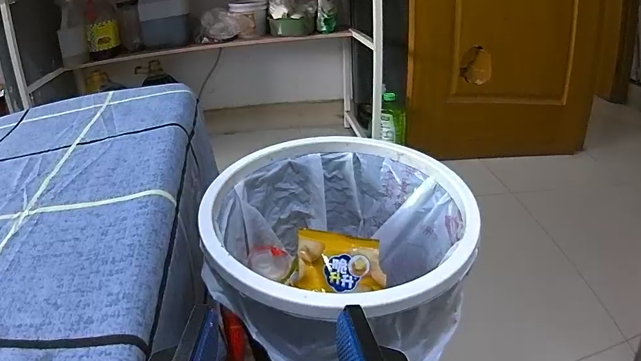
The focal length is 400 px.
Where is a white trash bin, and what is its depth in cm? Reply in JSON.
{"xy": [393, 194], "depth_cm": 41.4}
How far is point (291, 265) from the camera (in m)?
0.414
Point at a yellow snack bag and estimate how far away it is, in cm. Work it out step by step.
Pixel: (339, 264)
Edge pixels: (297, 258), (381, 270)
Size in pixels = √((381 − 297)² + (270 − 258)²) = 85 px
Actual size ≈ 8.5 cm
Distance from the camera = focal length × actual size ÷ size in pixels = 400 × 8.5 ÷ 85 = 40.0 cm
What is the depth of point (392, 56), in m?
1.127
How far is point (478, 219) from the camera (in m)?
0.297
